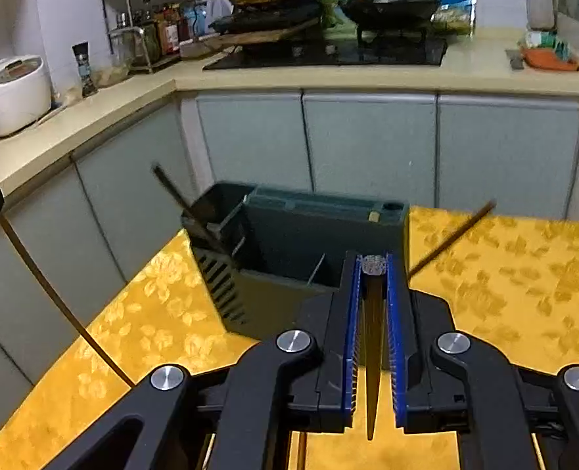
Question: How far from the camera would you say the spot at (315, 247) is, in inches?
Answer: 15.1 in.

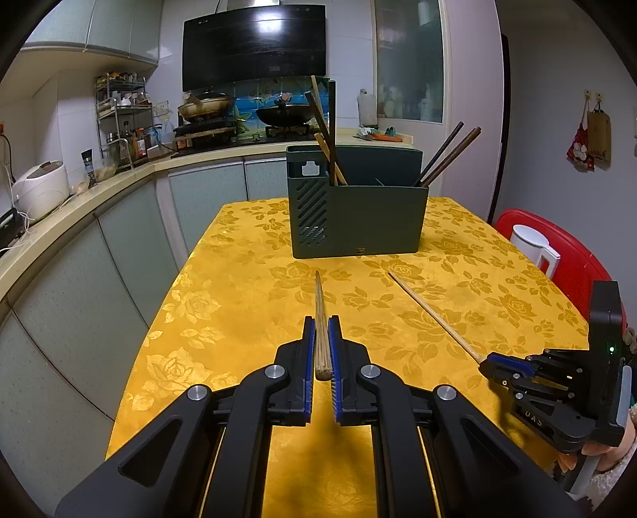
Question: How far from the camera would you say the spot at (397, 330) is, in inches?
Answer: 10.1 in.

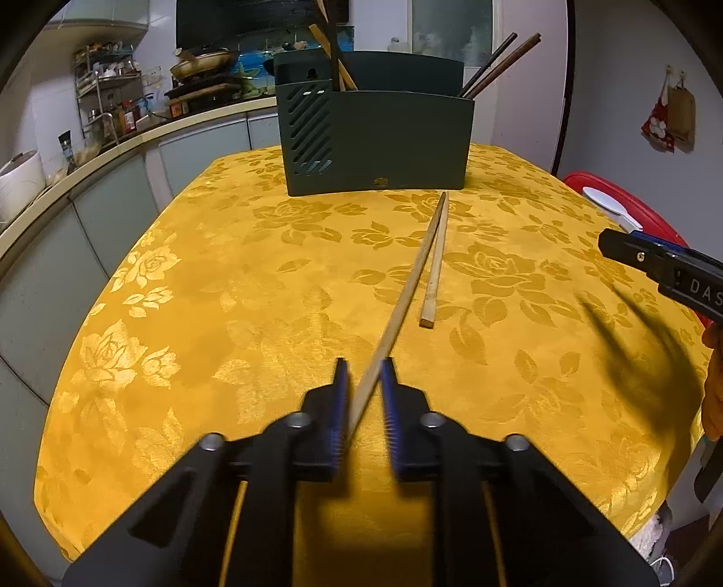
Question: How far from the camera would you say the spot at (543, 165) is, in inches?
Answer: 30.3 in.

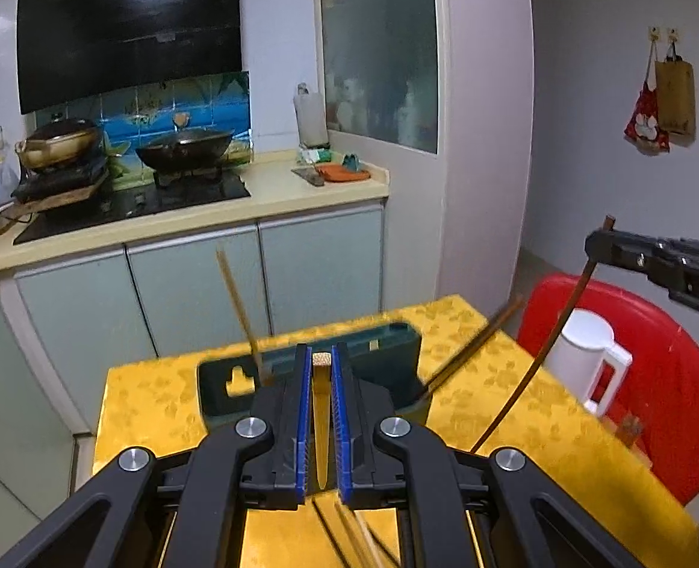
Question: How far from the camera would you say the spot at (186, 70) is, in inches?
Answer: 40.8 in.

